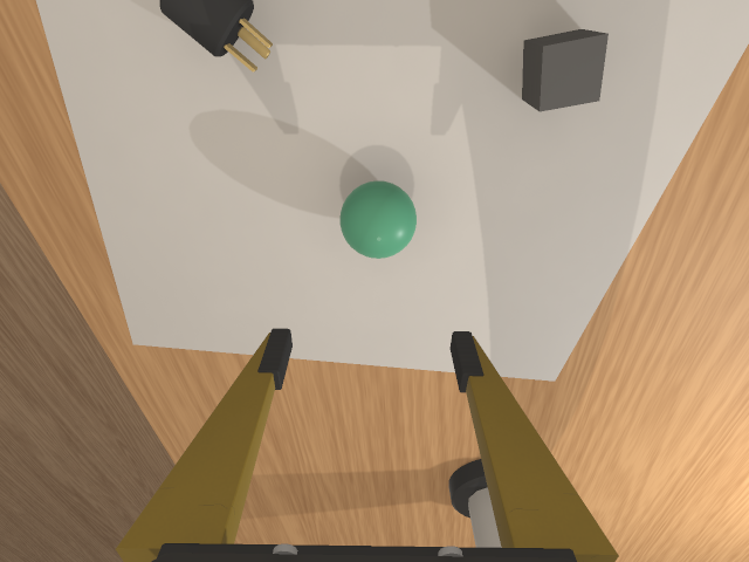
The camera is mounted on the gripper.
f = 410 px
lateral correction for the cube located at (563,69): right
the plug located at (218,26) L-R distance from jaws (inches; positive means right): -2.5
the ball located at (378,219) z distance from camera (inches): 8.2
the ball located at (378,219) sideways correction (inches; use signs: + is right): 0.1
